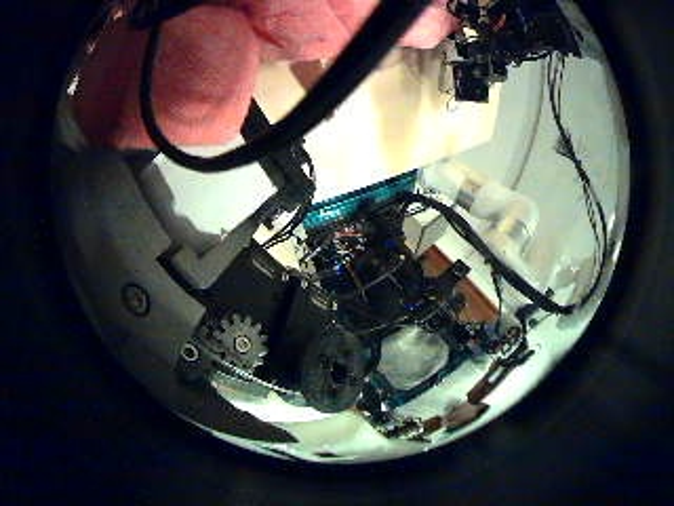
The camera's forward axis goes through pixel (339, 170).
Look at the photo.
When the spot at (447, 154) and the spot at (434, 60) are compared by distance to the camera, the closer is the spot at (434, 60).
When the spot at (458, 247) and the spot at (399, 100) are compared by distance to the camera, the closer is the spot at (399, 100).
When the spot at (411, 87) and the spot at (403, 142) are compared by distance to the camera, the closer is the spot at (411, 87).
